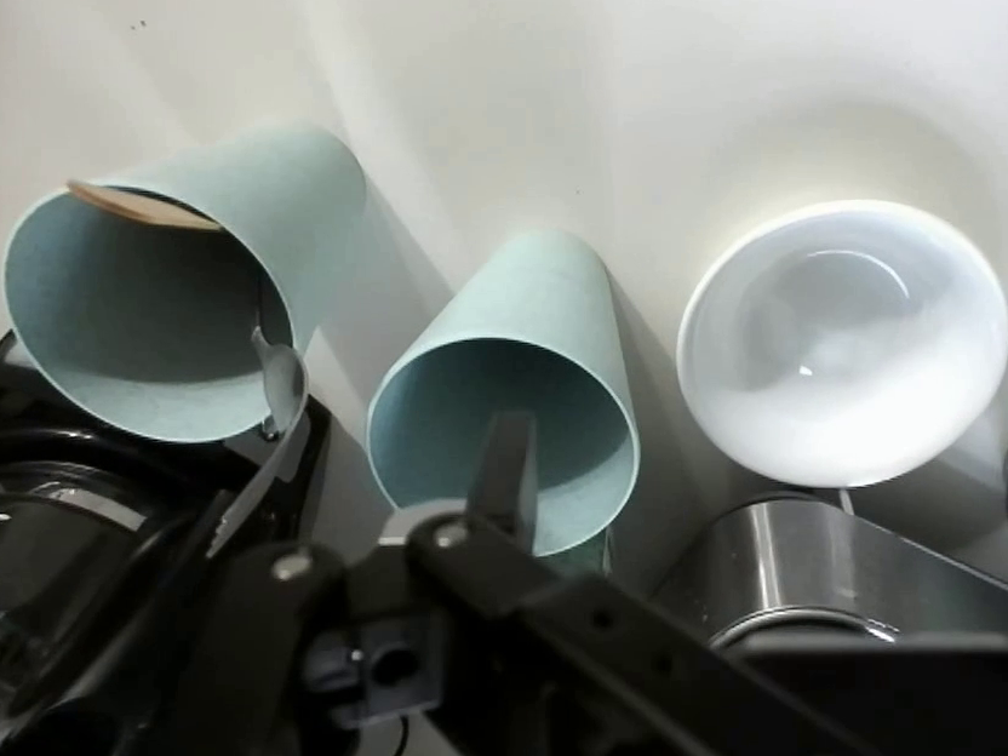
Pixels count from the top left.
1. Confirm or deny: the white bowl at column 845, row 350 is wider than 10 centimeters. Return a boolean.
true
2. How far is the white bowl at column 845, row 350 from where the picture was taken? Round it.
40 centimeters
